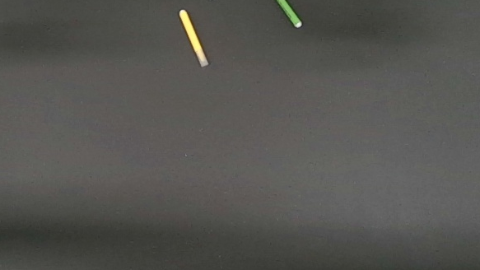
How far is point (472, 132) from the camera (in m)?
1.028
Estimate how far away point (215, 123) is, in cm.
106.1
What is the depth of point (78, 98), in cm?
109.2
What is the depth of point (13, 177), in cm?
103.8
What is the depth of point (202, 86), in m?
1.088
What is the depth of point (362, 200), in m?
0.995
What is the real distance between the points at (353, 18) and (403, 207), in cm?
38.6
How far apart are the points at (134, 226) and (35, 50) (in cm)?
41.5
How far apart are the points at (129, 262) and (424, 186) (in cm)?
56.4
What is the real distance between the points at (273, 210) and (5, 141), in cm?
53.7
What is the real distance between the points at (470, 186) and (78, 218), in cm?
73.0
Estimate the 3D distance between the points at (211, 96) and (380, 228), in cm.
39.3
